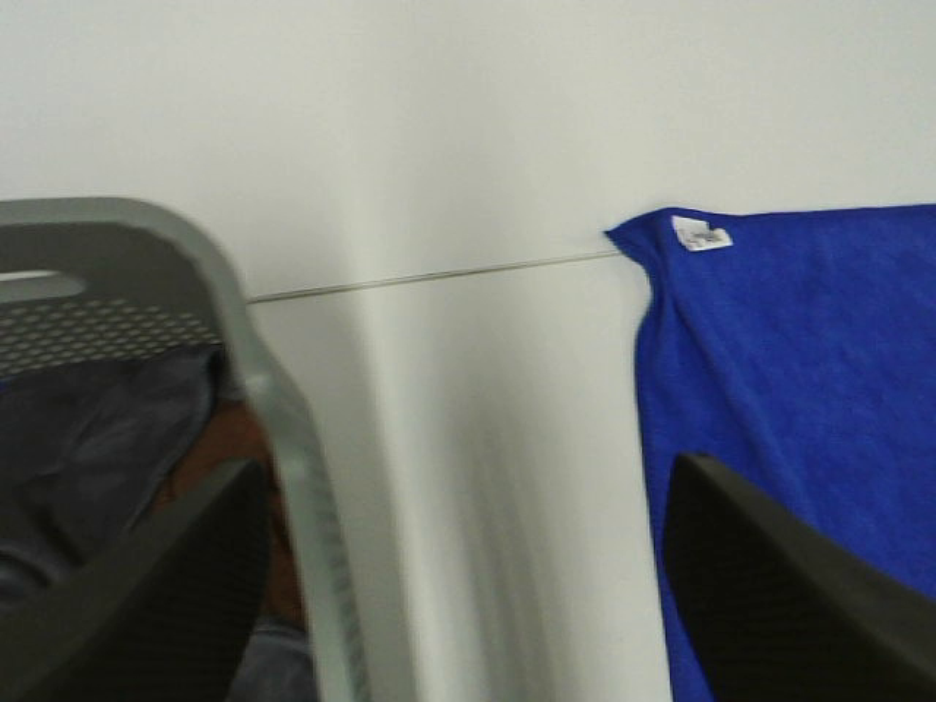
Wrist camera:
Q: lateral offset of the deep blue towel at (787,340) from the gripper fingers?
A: Right 20 cm.
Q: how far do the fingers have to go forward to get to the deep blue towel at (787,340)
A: Roughly 30 cm.
